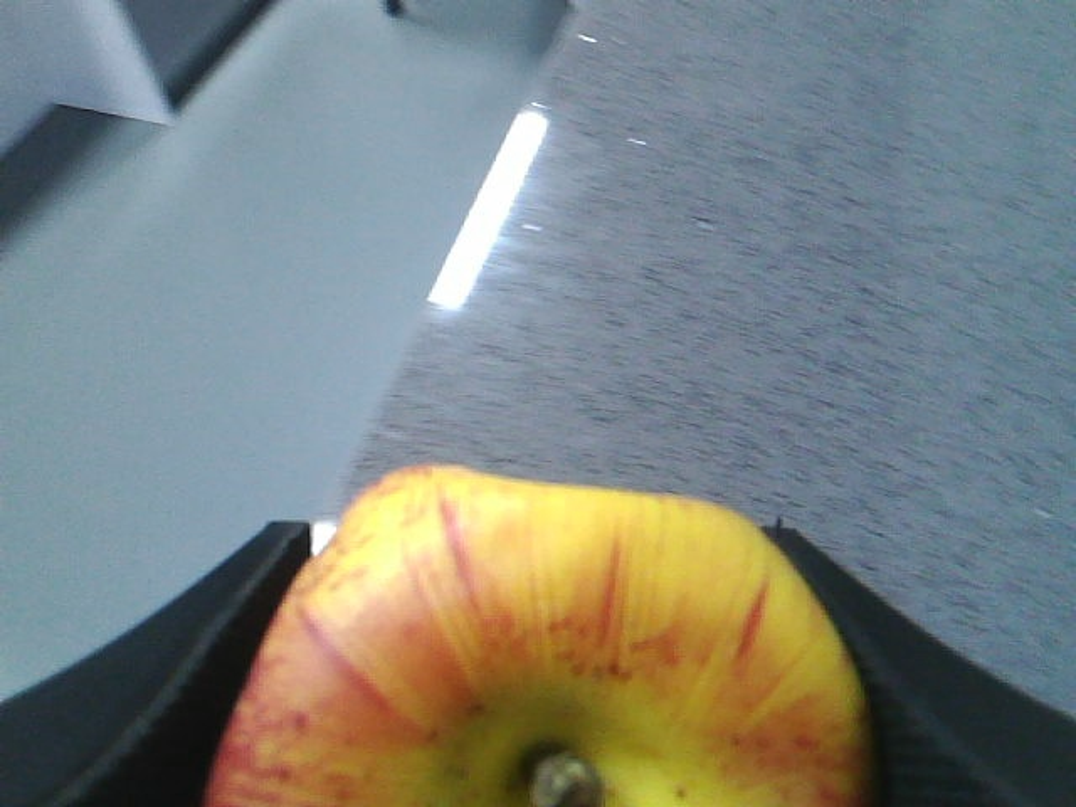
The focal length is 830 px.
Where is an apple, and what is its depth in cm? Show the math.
Pixel: (495, 643)
Opposite edges: (266, 637), (838, 637)
Size in pixels = 838 - 266 = 572 px
True size ≈ 5.8 cm
Distance from the camera = focal length · true size / size in pixels = 830 · 5.8 / 572 = 8.4 cm
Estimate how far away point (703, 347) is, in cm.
41.6
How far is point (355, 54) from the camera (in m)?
2.069
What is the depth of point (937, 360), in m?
0.406
